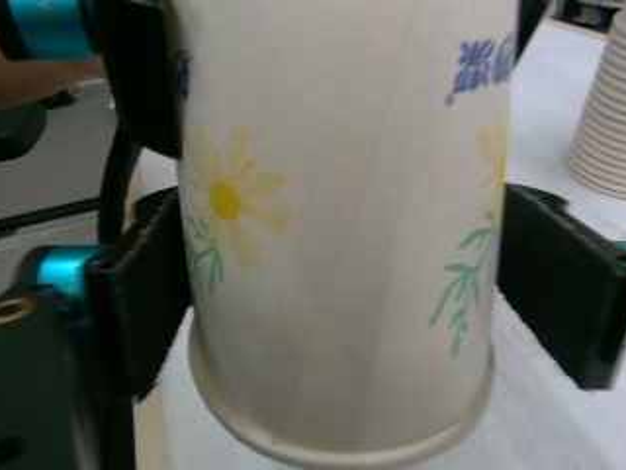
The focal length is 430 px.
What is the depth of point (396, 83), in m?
0.06
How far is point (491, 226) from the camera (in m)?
0.08
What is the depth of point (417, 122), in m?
0.06
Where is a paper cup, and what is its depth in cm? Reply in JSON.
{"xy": [347, 104], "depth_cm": 6.8}
